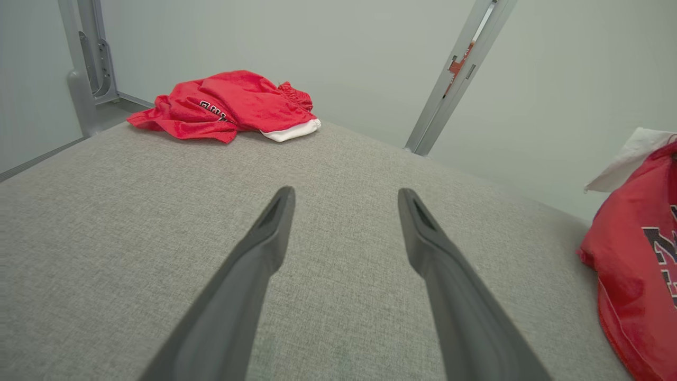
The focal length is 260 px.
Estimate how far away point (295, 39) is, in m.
0.659
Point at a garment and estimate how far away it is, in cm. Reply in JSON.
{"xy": [231, 102], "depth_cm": 31.1}
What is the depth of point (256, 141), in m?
0.319
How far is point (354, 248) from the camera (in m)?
0.225
